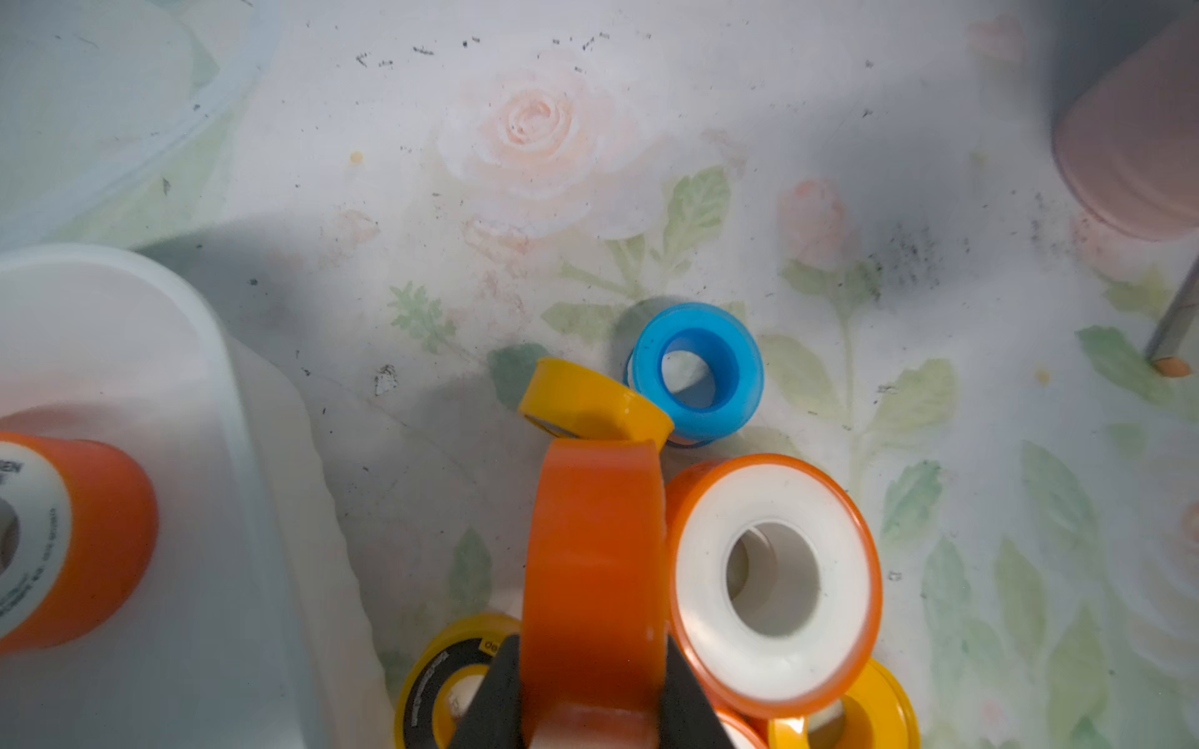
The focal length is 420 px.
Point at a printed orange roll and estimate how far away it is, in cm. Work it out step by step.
Position in the image: (593, 622)
Edges: (524, 591), (667, 596)
Size in pixels = sqrt((667 - 524)^2 + (596 - 591)^2) = 143 px
Actual size ≈ 2.5 cm
Depth = focal length * actual size / size in pixels = 420 * 2.5 / 143 = 7.3 cm
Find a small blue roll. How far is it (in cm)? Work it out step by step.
Position in the image: (697, 329)
Edges: (657, 315), (738, 429)
Size in pixels = sqrt((738 - 657)^2 + (429 - 315)^2) = 140 px
Actual size ≈ 5.3 cm
Depth = focal length * actual size / size in pixels = 420 * 5.3 / 140 = 15.9 cm
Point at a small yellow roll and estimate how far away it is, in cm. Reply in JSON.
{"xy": [576, 401], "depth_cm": 13.9}
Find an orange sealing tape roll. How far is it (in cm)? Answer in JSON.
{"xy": [776, 578], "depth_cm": 14.6}
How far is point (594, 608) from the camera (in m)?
0.071
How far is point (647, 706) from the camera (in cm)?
7.1
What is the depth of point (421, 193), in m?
0.197
